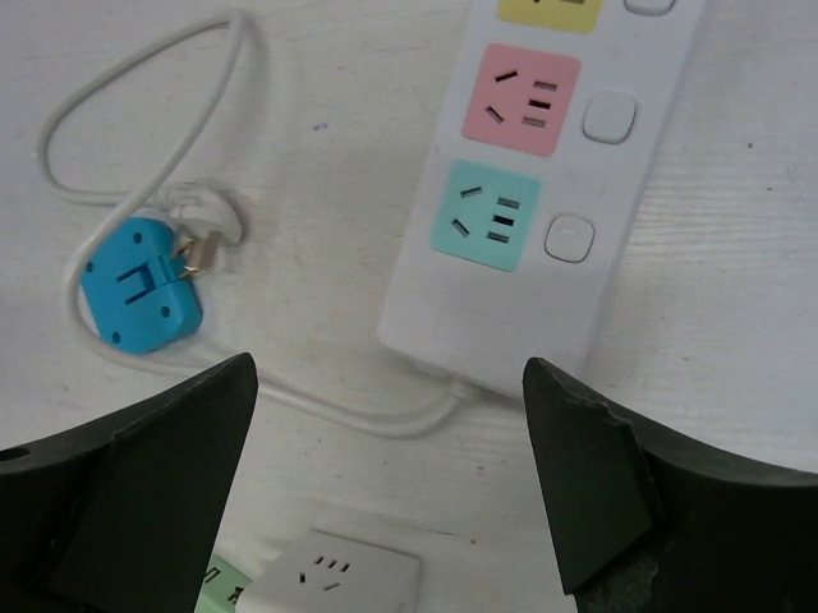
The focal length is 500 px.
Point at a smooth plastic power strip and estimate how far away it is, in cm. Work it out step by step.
Pixel: (564, 86)
Endpoints: (435, 138), (637, 207)
Span in the image = √((637 − 435)² + (207 − 138)²) = 213 px
True span ≈ 7.5 cm
Depth = focal length × true span / span in the image = 500 × 7.5 / 213 = 17.6 cm
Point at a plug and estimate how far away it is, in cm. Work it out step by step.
Pixel: (327, 574)
Endpoints: (263, 572), (418, 572)
Span in the image = 418 − 263 = 155 px
True span ≈ 6.8 cm
Depth = focal length × true span / span in the image = 500 × 6.8 / 155 = 21.9 cm
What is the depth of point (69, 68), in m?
0.274
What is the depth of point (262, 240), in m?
0.245
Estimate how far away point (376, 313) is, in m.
0.230
